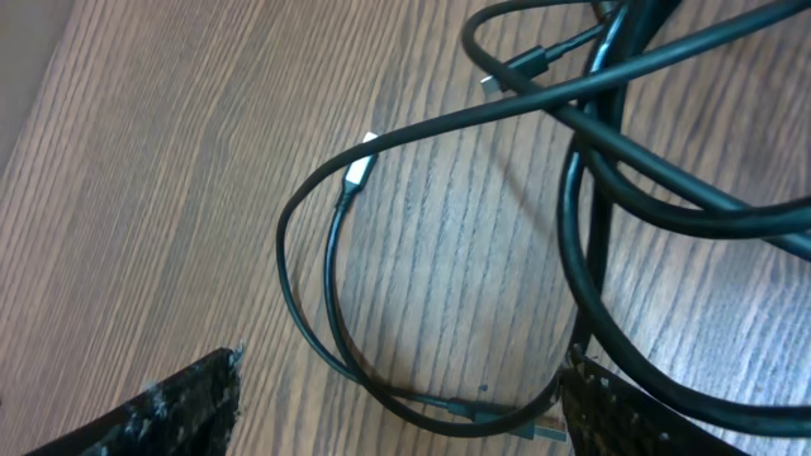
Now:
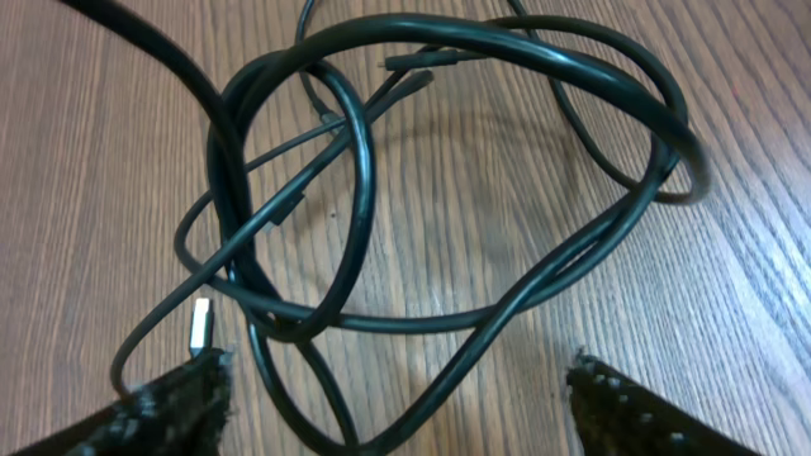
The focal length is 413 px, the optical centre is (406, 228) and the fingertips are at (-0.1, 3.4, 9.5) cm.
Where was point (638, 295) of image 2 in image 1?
out of view
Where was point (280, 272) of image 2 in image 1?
[466, 143]
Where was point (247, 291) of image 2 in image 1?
[604, 126]
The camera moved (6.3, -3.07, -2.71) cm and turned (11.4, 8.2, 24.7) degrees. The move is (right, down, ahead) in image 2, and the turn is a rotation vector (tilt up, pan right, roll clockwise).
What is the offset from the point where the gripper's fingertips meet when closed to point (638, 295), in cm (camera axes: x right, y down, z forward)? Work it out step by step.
Same point in image 1: out of view, so can't triangulate
Depth ~ 19.7 cm
Right of the camera = (x - centre x) * depth / focal length = (638 - 406) * 19.7 / 413 = 11.1 cm
Down from the camera = (y - centre y) * depth / focal length = (295 - 228) * 19.7 / 413 = 3.2 cm
Offset = (right, down, depth) - fingertips = (11.1, 3.2, 19.7) - (-0.1, 3.4, 9.5) = (11.2, -0.2, 10.2) cm
Would closing now pinch that exact spot? no
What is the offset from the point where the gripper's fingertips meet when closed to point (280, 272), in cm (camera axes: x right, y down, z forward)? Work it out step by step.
Same point in image 1: (466, 143)
Lens distortion: small
Corrected for the turn = (466, 143) rotated by (-11.4, -8.2, -24.7) degrees = (385, 220)
Parallax in x = 385 - 280 = 105 px
Pixels from centre = 385 - 406 = -21 px
Depth = (focal length * move right - pixels from centre * move ahead) / parallax = (413 * 6.3 - (-21) * (-2.71)) / 105 = (2601.9 - 56.91) / 105 = 2544.99 / 105 = 24.2 cm
Right of the camera = (x - centre x) * depth / focal length = (280 - 406) * 24.2 / 413 = -7.4 cm
Down from the camera = (y - centre y) * depth / focal length = (272 - 228) * 24.2 / 413 = 2.6 cm
Offset = (right, down, depth) - fingertips = (-7.4, 2.6, 24.2) - (-0.1, 3.4, 9.5) = (-7.3, -0.8, 14.7) cm
Would closing now pinch that exact spot? no
